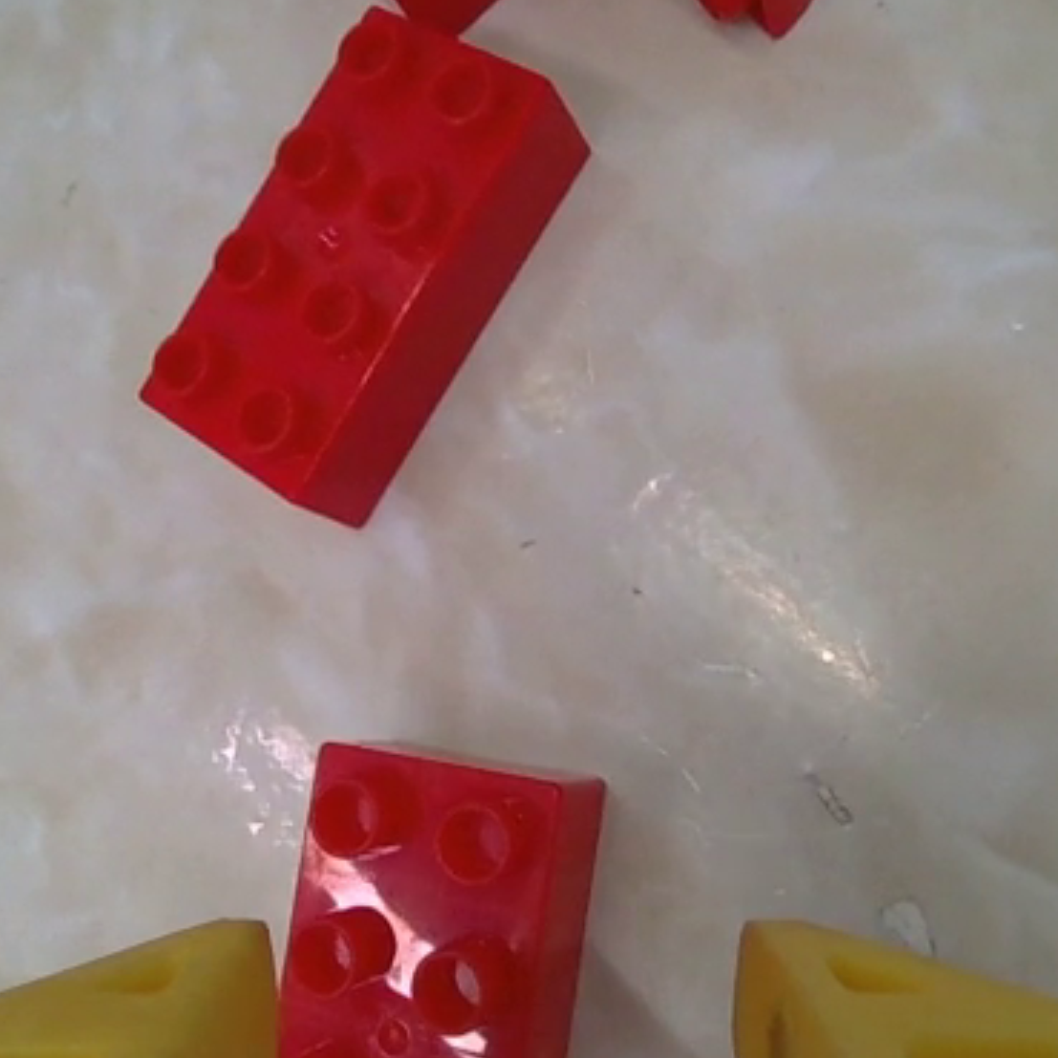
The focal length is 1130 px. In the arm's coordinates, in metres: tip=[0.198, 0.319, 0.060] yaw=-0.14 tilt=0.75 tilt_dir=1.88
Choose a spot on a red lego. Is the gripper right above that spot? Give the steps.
Red lego: pixel (428, 999)
Where the gripper would land: (653, 916)
Gap right in the picture ≈ -0.020 m
Gap up in the picture ≈ -0.008 m
Picture right, in the arm's axes = (cos(yaw), sin(yaw)) = (cos(-0.14), sin(-0.14)) = (0.990, -0.140)
Picture up, in the arm's axes = (-sin(yaw), cos(yaw)) = (0.140, 0.990)
Move = gap right · picture right + gap up · picture up = -0.020 · (0.990, -0.140) + (-0.008) · (0.140, 0.990) = (-0.021, -0.005) m
Target = tip + move = (0.198, 0.319) + (-0.021, -0.005) = (0.177, 0.314) m
Length of the move = √((-0.021)² + (-0.005)²) = 0.022 m
Lined up (within 0.02 m)? 0.022 ≥ 0.02, so no
